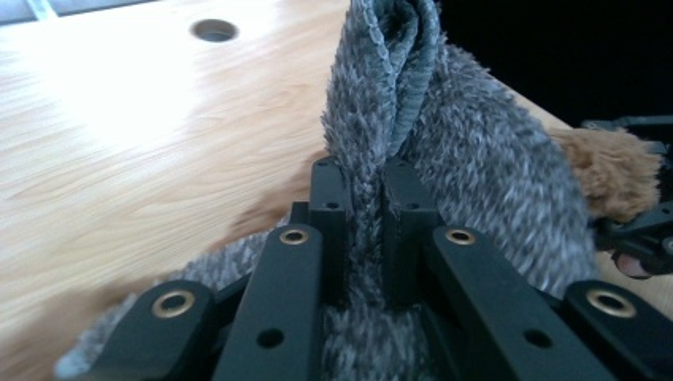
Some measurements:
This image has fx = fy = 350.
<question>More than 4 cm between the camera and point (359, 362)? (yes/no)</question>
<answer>yes</answer>
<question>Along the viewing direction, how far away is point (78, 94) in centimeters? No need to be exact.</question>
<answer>30 cm</answer>
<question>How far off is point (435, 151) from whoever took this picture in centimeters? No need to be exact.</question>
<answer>13 cm</answer>
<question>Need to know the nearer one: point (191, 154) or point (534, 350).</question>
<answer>point (534, 350)</answer>
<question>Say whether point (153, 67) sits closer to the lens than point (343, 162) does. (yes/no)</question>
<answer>no</answer>
